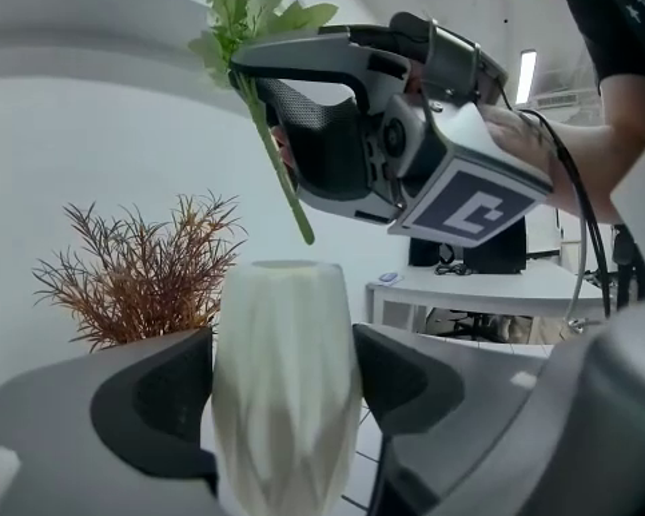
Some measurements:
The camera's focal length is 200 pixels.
Camera-to-point at column 399, row 186 range?
A. 4.9 cm
B. 10.1 cm
B.
Find which of the point at column 370, row 338 and the point at column 353, row 162 lies farther from the camera.
A. the point at column 370, row 338
B. the point at column 353, row 162
B.
Can you tell if the point at column 438, row 234 is closer to the camera than the point at column 230, row 186?
A. Yes
B. No
A.
